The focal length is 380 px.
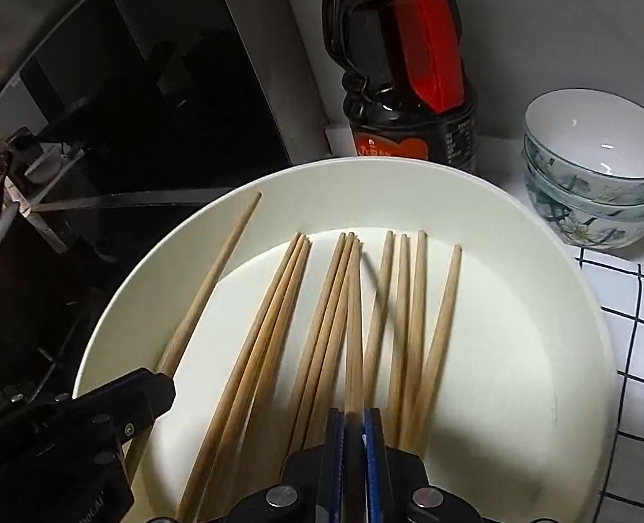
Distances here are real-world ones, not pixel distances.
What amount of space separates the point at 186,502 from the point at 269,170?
30.2cm

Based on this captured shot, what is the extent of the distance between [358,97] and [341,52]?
0.036 m

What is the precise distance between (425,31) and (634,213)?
17.0cm

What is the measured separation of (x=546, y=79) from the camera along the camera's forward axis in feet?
0.838

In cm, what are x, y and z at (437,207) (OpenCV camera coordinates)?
(7.4, -3.7, 24.1)

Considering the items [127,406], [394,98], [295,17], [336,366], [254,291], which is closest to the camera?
[127,406]

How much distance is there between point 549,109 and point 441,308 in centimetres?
17.4

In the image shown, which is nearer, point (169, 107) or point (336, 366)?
point (336, 366)

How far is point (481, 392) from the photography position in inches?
7.08

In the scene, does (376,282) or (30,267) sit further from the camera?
(30,267)

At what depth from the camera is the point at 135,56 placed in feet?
1.052

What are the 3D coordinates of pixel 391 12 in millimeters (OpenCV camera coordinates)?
(39, -159, 201)

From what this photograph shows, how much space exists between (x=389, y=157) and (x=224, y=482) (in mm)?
224

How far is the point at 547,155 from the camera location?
0.204 meters

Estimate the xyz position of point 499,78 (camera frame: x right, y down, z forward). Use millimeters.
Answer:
(145, -166, 279)

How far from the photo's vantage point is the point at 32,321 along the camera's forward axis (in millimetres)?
274

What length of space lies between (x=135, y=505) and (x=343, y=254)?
214mm

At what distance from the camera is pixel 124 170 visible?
1.622ft

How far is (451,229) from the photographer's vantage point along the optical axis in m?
0.243

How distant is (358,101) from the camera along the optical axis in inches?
10.18

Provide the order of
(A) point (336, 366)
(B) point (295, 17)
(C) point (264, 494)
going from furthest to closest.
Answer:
(B) point (295, 17) → (A) point (336, 366) → (C) point (264, 494)

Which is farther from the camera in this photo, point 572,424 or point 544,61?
point 544,61

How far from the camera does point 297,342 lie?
23.5 cm
